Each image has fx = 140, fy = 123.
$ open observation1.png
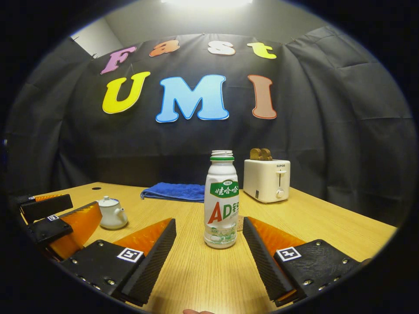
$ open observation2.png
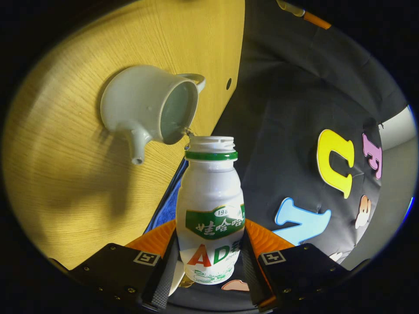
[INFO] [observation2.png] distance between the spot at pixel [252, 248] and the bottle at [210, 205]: 50 millimetres
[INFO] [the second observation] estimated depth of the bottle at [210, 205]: 80 millimetres
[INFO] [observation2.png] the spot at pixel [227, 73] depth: 459 millimetres
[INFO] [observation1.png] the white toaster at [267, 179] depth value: 430 millimetres
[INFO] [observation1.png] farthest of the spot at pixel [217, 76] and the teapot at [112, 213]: the spot at pixel [217, 76]
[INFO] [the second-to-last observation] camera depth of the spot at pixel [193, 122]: 642 millimetres
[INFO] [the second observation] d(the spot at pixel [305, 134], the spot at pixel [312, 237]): 483 millimetres
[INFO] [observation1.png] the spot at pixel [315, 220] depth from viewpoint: 255 millimetres
